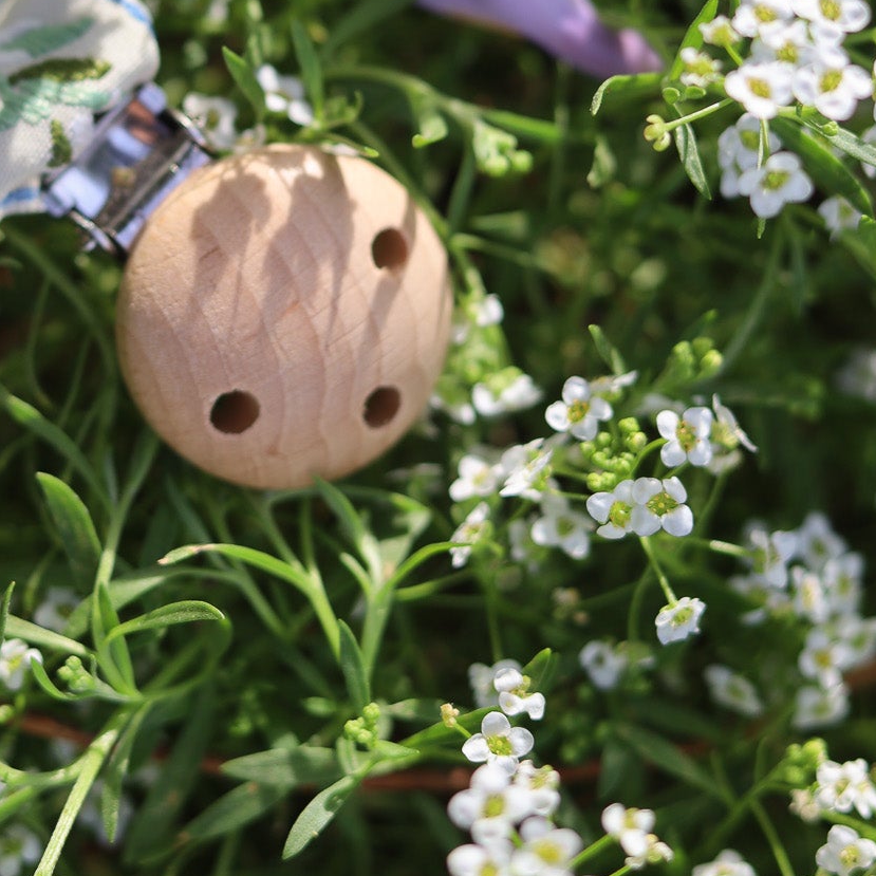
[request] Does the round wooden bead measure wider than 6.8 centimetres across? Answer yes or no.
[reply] No.
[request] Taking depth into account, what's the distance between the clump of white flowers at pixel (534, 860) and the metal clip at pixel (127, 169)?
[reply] About 8.9 centimetres.
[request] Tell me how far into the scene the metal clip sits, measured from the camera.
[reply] About 27.6 centimetres.
